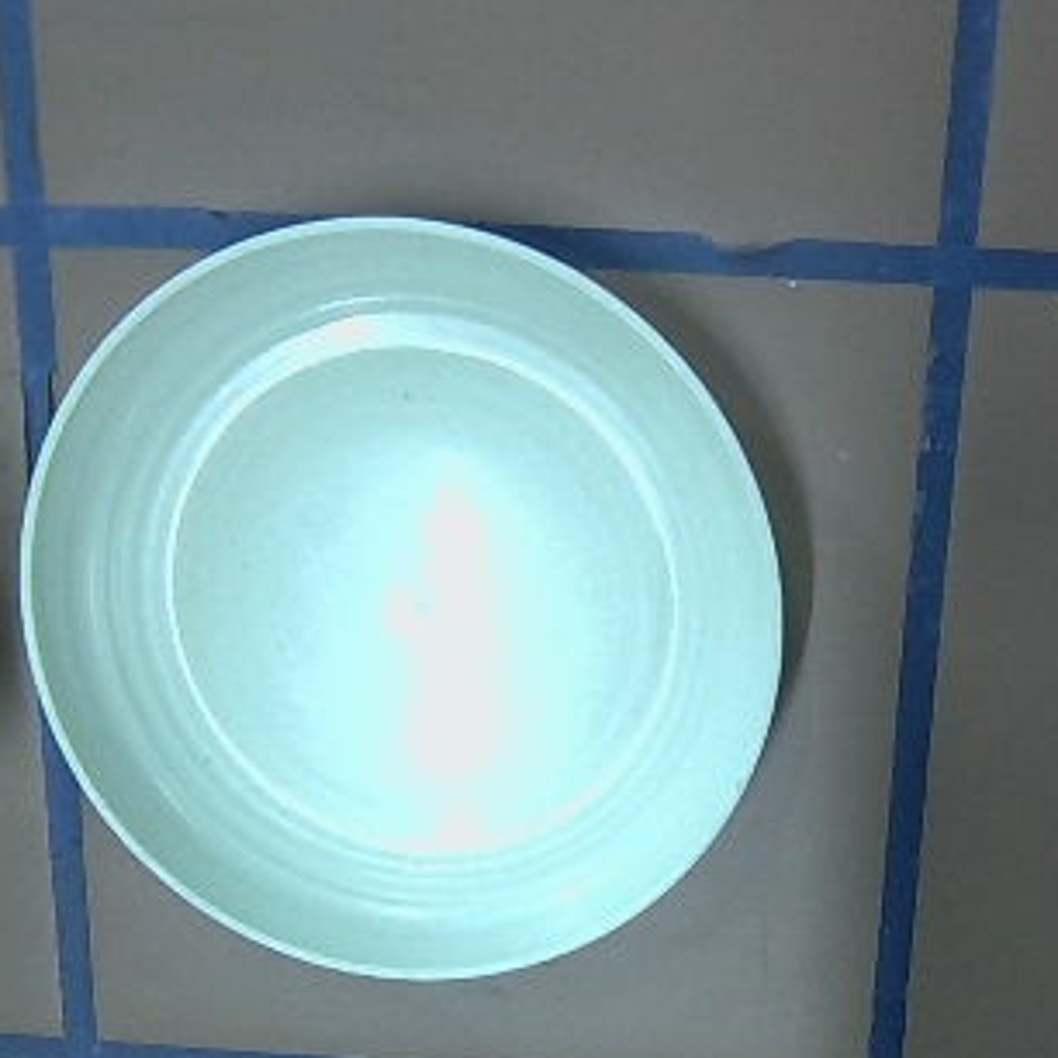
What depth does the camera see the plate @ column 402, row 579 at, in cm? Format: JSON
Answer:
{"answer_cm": 43.0}
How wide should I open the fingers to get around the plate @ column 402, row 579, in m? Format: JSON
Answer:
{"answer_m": 0.194}
